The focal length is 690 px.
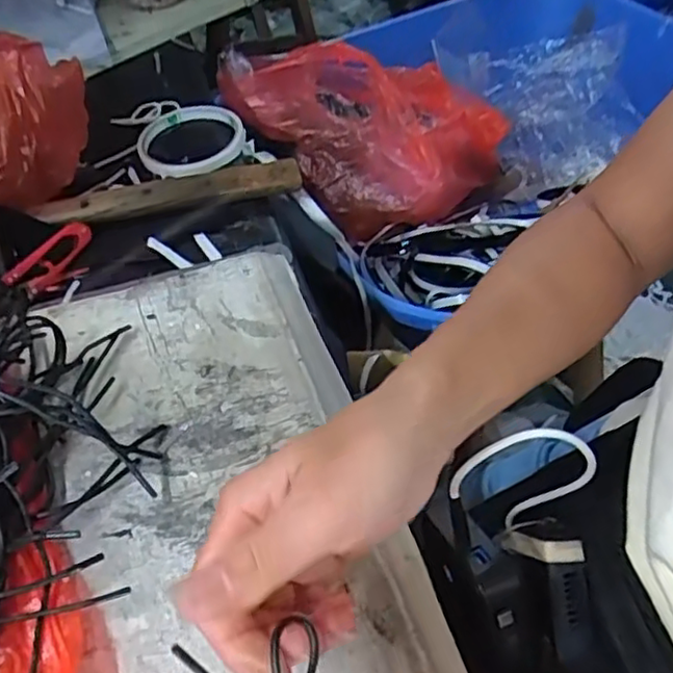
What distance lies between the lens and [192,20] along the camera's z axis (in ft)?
2.254

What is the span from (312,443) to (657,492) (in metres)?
0.158

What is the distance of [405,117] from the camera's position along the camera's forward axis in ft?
2.276

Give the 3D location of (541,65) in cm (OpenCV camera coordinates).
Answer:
(22.9, -30.3, 76.6)

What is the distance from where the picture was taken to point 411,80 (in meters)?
0.782

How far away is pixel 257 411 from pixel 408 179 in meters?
0.409

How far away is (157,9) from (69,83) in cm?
28.9

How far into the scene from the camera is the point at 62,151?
0.476 meters

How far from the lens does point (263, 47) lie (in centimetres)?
174.5

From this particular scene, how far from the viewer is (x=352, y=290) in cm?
55.9

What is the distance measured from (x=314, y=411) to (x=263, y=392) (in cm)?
3.1

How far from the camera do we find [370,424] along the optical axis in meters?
0.251

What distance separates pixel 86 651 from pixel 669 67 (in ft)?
3.048

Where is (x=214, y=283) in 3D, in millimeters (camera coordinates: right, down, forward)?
(-75, -33, 425)

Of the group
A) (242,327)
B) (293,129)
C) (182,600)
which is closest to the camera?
(182,600)

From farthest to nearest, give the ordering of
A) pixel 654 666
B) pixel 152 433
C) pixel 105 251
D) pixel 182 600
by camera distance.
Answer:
pixel 105 251 → pixel 152 433 → pixel 654 666 → pixel 182 600

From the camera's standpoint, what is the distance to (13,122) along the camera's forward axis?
43.0 centimetres

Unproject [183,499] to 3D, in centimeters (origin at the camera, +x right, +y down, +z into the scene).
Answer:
(-7.4, 7.9, 33.1)

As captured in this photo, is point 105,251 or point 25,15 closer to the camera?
point 105,251

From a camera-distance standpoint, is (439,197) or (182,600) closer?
(182,600)

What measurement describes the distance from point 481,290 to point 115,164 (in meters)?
0.345

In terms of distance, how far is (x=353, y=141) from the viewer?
688 millimetres

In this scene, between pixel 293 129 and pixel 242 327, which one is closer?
pixel 242 327
